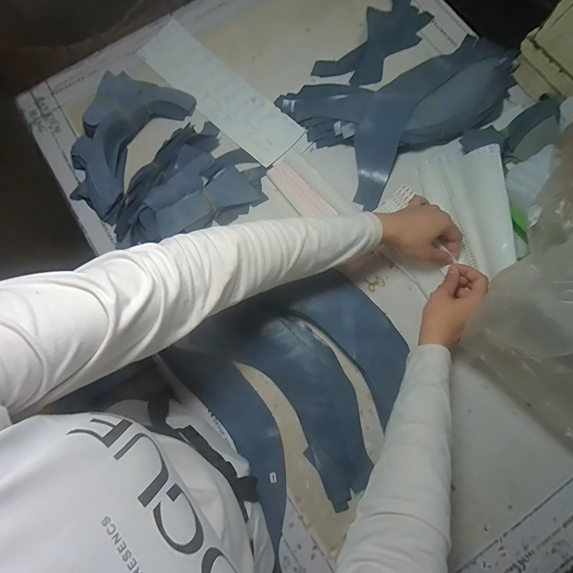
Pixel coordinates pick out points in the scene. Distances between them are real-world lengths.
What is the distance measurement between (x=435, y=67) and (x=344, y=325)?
42.2 cm

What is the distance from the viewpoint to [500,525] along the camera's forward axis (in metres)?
0.441

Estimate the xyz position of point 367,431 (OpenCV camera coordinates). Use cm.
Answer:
(10.8, 19.3, 47.3)

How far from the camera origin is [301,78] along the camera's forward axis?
1.937ft

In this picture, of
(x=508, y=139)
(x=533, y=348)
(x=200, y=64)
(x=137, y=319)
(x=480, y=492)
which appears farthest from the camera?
(x=200, y=64)

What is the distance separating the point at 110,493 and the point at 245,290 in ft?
0.643

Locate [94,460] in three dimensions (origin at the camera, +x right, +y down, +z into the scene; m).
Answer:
(-0.109, 0.099, 0.203)

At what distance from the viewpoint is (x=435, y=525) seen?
0.303m

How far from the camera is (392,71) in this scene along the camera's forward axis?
597mm

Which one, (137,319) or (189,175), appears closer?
(137,319)

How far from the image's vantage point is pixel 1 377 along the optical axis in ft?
0.611

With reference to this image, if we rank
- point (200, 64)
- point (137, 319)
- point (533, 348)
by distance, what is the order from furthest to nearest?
point (200, 64)
point (533, 348)
point (137, 319)

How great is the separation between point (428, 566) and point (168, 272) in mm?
314

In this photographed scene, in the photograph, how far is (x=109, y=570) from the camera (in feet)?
0.567

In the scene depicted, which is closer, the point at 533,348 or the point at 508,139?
the point at 533,348

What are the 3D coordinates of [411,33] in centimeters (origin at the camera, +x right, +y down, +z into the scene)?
(21.3, -43.1, 60.6)

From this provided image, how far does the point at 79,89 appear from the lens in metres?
0.604

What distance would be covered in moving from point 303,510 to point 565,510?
327 mm

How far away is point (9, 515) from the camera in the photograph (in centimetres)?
15.6

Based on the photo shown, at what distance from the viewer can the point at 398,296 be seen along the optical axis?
0.514 meters

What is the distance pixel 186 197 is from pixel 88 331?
1.091 ft

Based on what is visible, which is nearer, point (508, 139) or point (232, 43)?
point (508, 139)

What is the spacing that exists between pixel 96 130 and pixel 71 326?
414mm
